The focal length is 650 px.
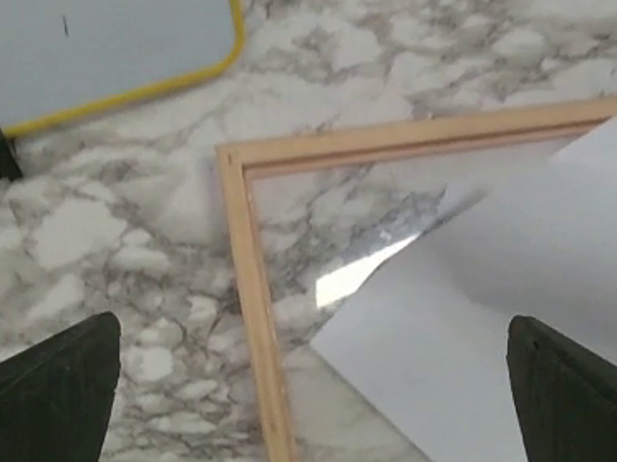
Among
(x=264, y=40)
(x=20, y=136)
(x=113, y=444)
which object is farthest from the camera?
(x=264, y=40)

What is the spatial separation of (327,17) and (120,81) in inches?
6.17

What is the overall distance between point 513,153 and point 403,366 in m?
0.176

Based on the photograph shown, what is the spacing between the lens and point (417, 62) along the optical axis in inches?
18.73

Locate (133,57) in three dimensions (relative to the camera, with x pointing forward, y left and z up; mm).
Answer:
(409, 107, 107)

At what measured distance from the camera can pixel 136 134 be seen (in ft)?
1.445

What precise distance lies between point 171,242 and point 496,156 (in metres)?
0.237

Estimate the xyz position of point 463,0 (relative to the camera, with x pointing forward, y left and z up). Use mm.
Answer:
(490, -118, 175)

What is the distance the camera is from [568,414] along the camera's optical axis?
4.23 inches

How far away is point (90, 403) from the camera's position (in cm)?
13.2

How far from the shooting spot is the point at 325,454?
413mm

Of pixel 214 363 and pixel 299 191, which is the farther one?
pixel 299 191

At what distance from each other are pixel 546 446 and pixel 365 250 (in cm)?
32.5

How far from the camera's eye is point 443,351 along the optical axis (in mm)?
433

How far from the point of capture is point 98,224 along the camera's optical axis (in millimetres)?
426

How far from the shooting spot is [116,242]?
1.394ft

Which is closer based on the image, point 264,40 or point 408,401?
point 408,401

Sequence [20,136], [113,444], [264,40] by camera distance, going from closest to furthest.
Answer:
[113,444], [20,136], [264,40]

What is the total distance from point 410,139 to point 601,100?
0.502 feet

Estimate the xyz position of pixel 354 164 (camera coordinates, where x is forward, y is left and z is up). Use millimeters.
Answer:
(454, -32, 46)

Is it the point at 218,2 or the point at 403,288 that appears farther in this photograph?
the point at 403,288

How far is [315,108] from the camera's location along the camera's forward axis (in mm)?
459

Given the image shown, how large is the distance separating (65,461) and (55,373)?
0.017 m
